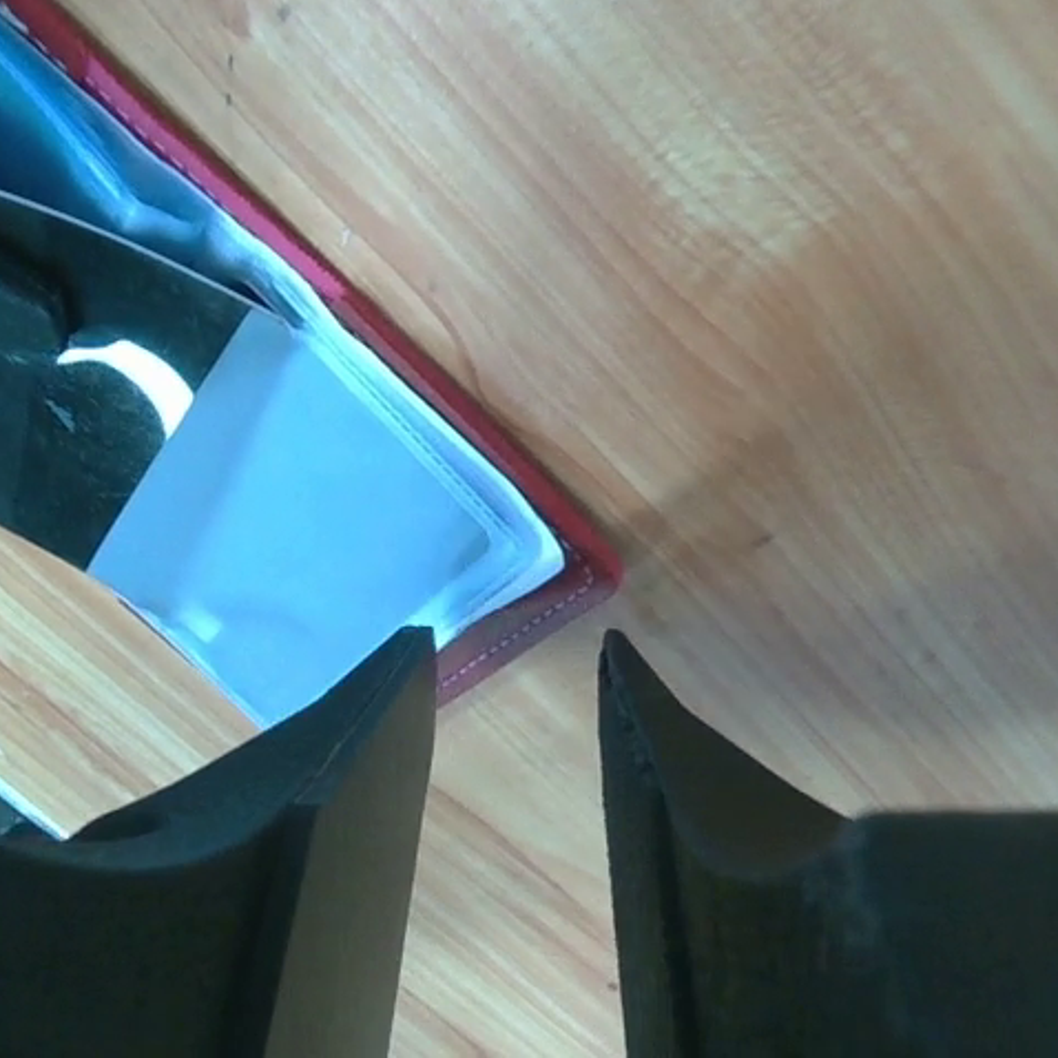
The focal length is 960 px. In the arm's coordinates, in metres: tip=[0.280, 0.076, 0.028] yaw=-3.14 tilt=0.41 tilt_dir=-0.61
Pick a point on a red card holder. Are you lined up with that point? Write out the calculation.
Red card holder: at (525, 620)
Going straight down, the gripper lands at: (531, 608)
Gap right in the picture ~ -0.002 m
Gap up in the picture ~ -0.004 m
Picture right, in the arm's axes = (cos(yaw), sin(yaw)) = (cos(-3.14), sin(-3.14)) = (-1.000, -0.002)
Picture up, in the arm's axes = (-sin(yaw), cos(yaw)) = (0.002, -1.000)
Move = gap right * picture right + gap up * picture up = -0.002 * (-1.000, -0.002) + (-0.004) * (0.002, -1.000) = (0.002, 0.004) m
Target = tip + move = (0.280, 0.076) + (0.002, 0.004) = (0.282, 0.080) m
Length of the move = sqrt(0.002**2 + 0.004**2) = 0.004 m
Lined up (within 0.02 m)? 0.004 < 0.02, so yes
